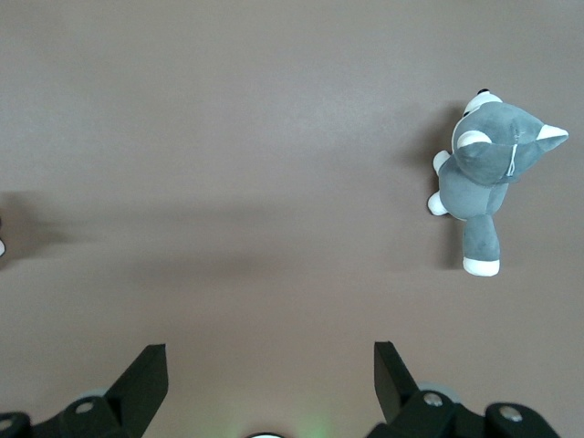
<question>how far to the husky plush seen at [499, 140] from gripper tips in each direction
I need it in centimetres.</question>
<answer>28.2 cm to the right, 12.8 cm up, 30.8 cm forward</answer>
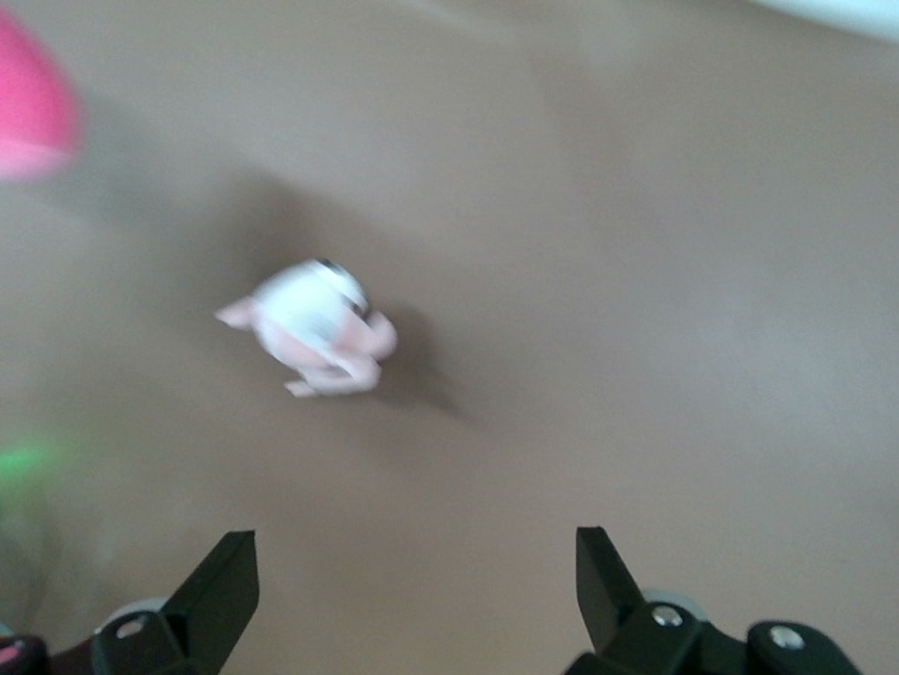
<question>how far to the pink toy seen at [306, 315] from gripper tips in each direction
I need it in centimetres.</question>
<answer>12.7 cm to the left, 4.0 cm up, 37.2 cm forward</answer>
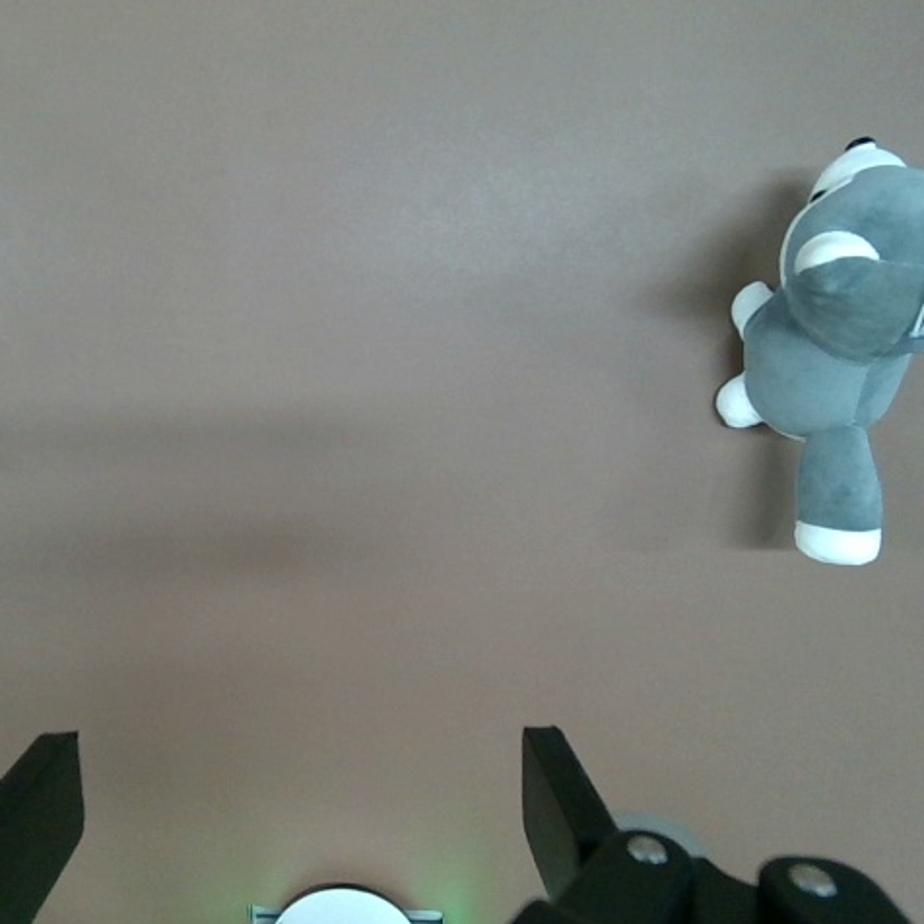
<question>how far to the toy seen at [872, 292] from gripper tips in each direction
I need it in centimetres.</question>
<answer>31.6 cm to the right, 13.0 cm up, 28.3 cm forward</answer>
